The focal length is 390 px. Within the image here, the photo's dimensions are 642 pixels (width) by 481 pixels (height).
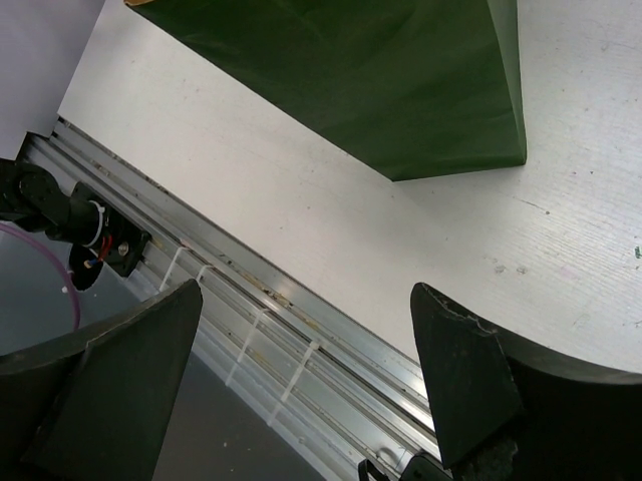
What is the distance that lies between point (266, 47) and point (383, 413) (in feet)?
0.977

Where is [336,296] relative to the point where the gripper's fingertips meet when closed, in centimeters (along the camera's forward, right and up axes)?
(22.4, 2.1, -3.1)

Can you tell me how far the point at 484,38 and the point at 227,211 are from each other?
0.349m

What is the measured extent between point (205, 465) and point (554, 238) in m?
0.404

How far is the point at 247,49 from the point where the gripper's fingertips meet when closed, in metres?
0.096

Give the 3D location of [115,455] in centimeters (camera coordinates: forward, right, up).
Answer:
(8.9, -4.7, -4.8)

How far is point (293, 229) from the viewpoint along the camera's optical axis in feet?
1.340

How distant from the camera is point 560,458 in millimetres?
61

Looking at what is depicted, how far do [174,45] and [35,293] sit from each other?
45.0 centimetres

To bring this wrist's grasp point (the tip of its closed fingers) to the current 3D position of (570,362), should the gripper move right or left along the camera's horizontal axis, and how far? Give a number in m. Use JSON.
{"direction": "right", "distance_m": 0.055}

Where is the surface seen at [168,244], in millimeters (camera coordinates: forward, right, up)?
(501, -196, 3)

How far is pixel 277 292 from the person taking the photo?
0.409 m

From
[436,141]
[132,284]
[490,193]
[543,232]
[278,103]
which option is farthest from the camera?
[132,284]

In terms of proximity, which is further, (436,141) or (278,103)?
(436,141)

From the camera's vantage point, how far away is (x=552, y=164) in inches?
11.83

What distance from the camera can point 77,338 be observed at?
3.49 inches

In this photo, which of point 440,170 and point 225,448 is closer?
point 440,170

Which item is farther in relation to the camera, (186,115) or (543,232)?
(186,115)

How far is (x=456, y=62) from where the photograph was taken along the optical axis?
0.578 feet

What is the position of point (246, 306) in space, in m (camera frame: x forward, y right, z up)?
(0.426, -0.081, -0.065)

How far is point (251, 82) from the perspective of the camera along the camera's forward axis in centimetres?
18.0

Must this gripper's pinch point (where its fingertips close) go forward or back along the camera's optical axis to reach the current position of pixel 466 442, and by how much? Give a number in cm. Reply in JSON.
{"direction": "back", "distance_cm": 5.6}

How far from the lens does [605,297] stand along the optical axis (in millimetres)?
272

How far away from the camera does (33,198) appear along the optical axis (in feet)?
1.489

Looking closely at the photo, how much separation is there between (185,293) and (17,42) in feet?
2.494

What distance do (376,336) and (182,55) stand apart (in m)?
0.464

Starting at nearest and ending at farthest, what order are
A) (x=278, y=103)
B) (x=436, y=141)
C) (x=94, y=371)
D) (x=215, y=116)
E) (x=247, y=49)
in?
(x=94, y=371) < (x=247, y=49) < (x=278, y=103) < (x=436, y=141) < (x=215, y=116)
